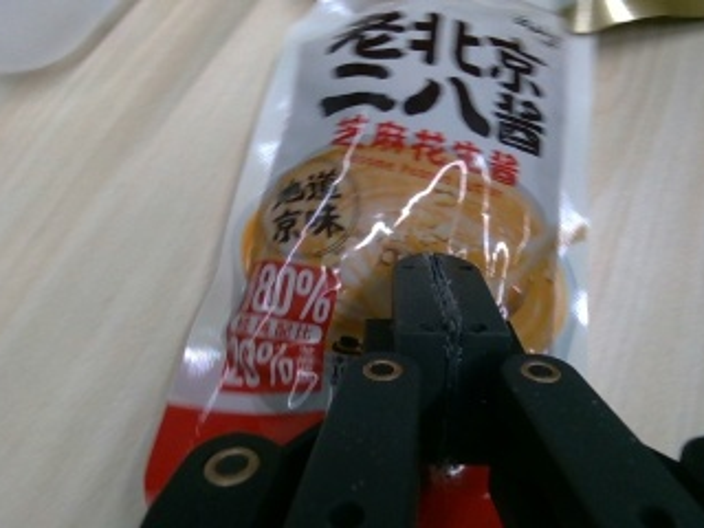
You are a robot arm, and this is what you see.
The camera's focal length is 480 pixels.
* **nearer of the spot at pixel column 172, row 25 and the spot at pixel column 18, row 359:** the spot at pixel column 18, row 359
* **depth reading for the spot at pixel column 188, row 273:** 4.7 inches
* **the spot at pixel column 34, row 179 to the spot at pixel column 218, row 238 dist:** 1.9 inches
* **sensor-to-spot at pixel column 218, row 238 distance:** 4.8 inches
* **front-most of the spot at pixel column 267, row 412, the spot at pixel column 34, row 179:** the spot at pixel column 267, row 412
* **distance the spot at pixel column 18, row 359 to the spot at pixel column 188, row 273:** 1.6 inches
